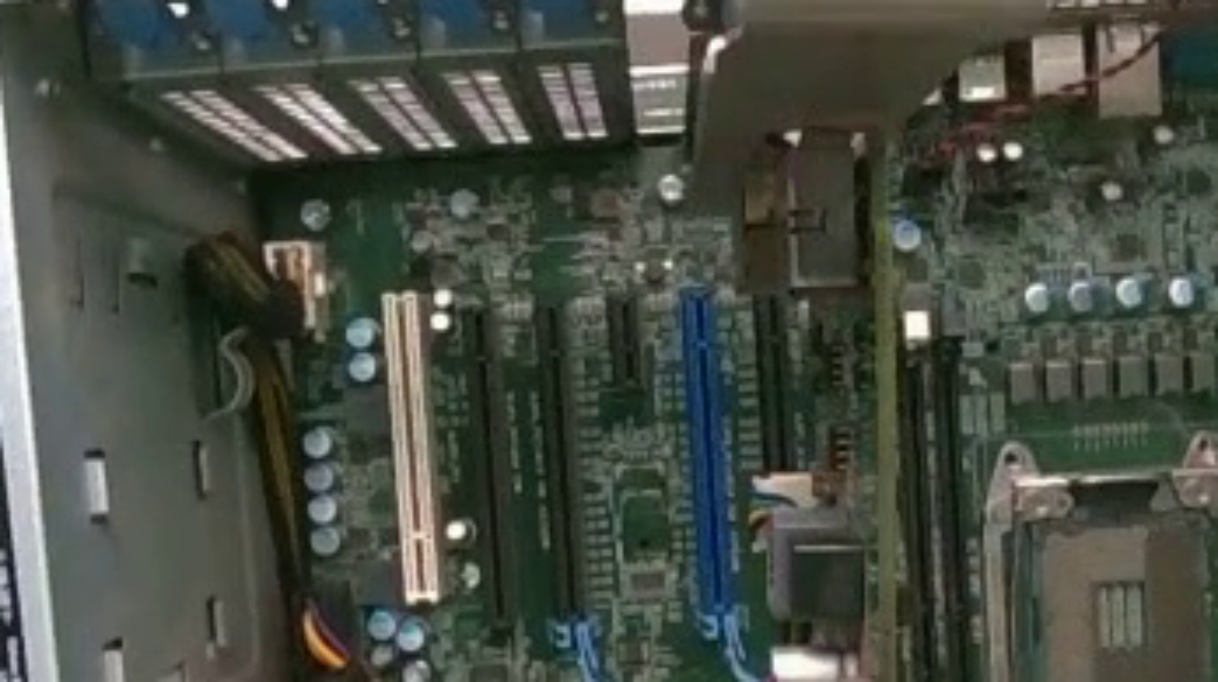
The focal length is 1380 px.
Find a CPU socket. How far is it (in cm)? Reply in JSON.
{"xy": [1097, 557], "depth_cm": 39.5}
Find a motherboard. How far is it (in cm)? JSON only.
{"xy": [1156, 627], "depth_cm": 39.7}
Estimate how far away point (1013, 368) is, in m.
0.390
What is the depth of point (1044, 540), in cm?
39.5
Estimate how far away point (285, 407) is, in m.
0.375
